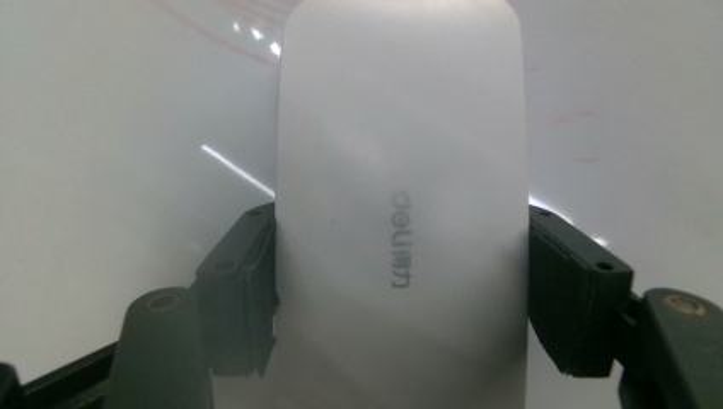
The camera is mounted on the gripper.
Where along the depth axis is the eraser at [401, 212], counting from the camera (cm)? About 8.6 centimetres.
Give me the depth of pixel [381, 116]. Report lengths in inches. It's roughly 3.4 inches from the lens.
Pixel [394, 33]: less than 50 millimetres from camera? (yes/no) no
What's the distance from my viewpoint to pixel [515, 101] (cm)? Close to 8.7 centimetres.
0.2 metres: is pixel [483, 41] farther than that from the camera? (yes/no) no
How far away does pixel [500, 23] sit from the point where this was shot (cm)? 8.8 centimetres.
